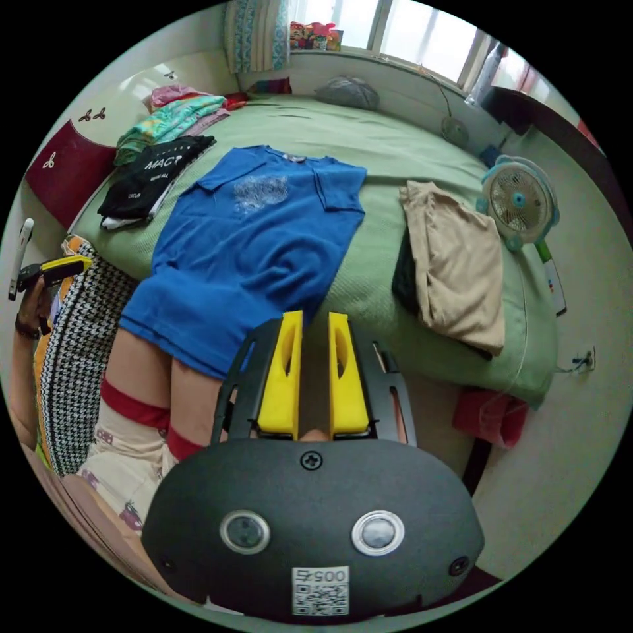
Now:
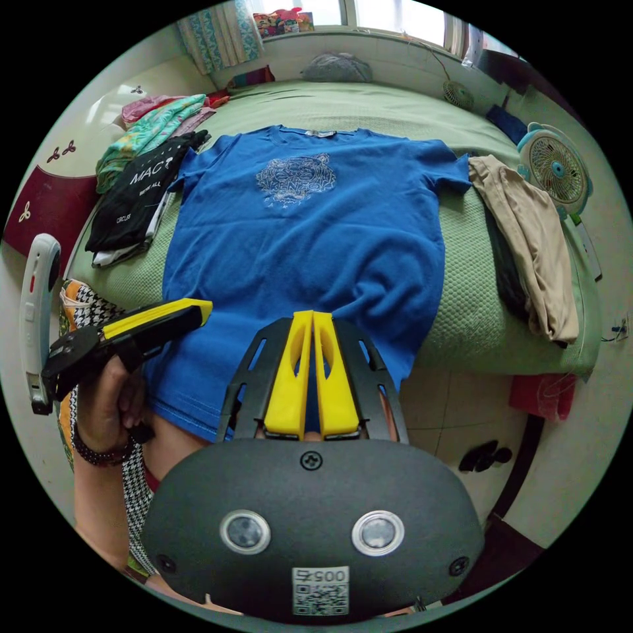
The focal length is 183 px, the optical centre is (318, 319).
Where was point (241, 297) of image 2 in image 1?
[201, 266]
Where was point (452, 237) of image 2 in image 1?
[360, 245]
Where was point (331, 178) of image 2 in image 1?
[284, 194]
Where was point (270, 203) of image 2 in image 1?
[237, 208]
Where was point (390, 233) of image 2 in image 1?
[304, 236]
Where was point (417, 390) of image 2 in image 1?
hidden
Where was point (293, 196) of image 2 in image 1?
[254, 204]
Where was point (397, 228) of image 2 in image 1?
[314, 234]
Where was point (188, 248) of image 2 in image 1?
[177, 229]
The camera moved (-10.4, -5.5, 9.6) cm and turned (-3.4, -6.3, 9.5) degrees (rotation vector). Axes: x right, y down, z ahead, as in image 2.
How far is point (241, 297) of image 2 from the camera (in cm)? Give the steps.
Match in image 1: (201, 266)
Lens distortion: too large to triangulate
Estimated depth ≈ 22.5 cm
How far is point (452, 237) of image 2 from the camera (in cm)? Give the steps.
Match in image 1: (360, 245)
Lens distortion: too large to triangulate
Estimated depth ≈ 20.6 cm
